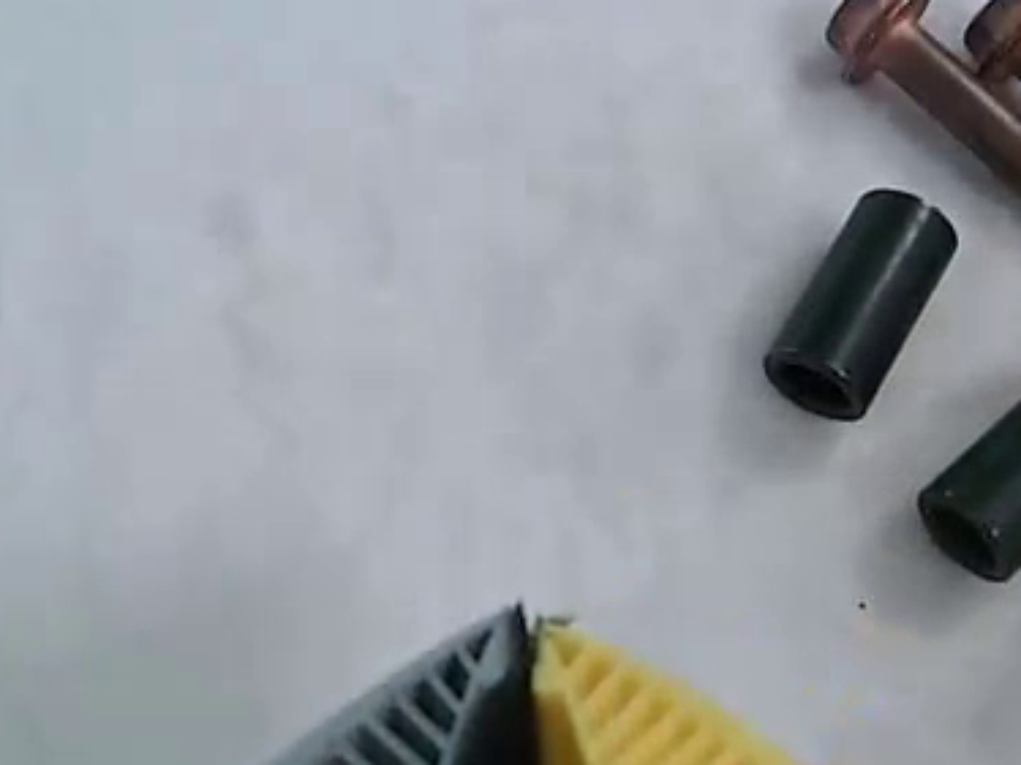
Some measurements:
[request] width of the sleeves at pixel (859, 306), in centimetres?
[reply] 1.7 centimetres
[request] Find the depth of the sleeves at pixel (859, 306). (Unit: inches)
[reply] 7.2 inches
